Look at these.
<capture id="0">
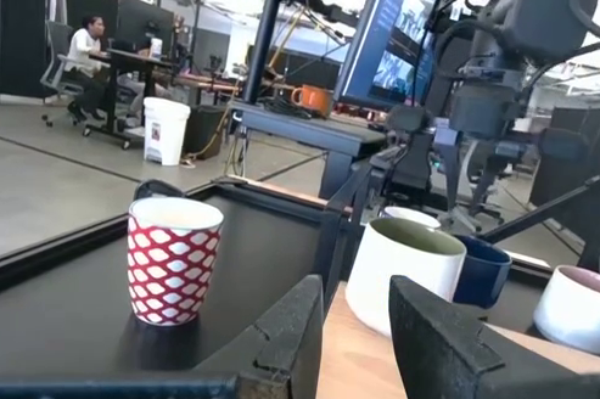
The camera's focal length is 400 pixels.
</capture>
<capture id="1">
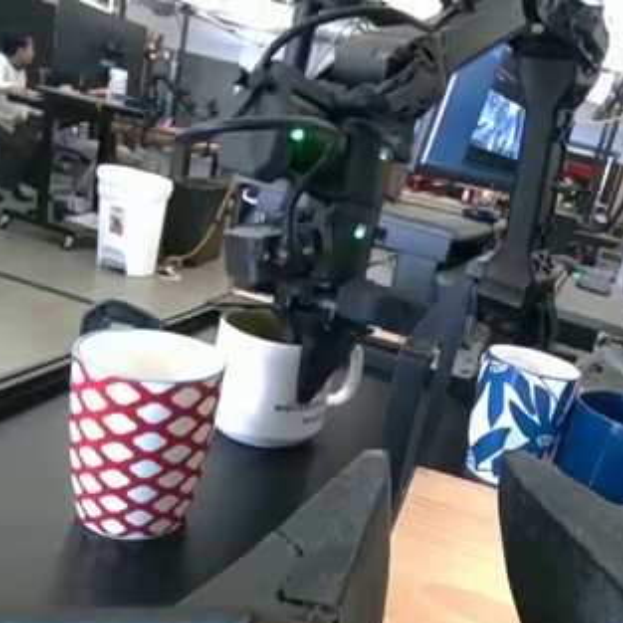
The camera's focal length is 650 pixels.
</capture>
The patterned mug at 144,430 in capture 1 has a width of 7.9cm.
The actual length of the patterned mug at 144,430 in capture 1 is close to 13.1cm.
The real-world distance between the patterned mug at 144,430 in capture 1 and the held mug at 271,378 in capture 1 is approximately 16.5cm.
